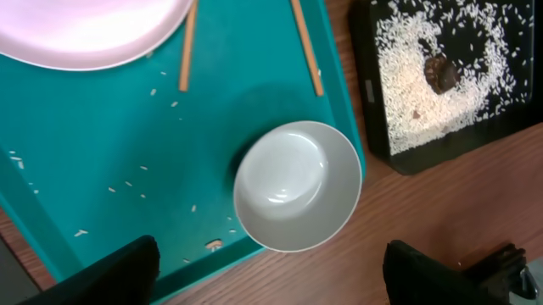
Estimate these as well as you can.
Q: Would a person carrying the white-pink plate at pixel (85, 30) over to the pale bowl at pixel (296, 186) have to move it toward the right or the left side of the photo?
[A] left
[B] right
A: [B] right
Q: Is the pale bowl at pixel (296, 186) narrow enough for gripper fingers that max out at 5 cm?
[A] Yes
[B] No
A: [B] No
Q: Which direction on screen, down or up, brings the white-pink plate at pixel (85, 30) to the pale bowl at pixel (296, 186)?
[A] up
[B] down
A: [B] down
